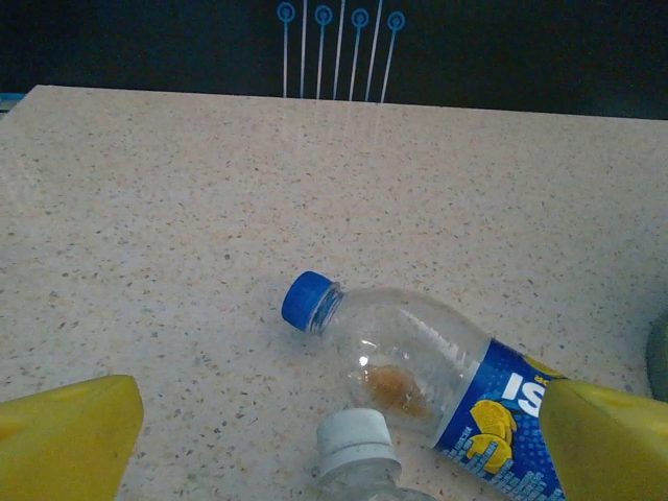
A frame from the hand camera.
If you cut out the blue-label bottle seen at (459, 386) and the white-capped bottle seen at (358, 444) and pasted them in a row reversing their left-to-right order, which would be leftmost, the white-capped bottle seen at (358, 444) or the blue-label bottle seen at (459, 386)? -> The blue-label bottle.
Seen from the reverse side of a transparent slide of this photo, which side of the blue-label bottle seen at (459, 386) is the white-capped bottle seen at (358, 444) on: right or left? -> Right.
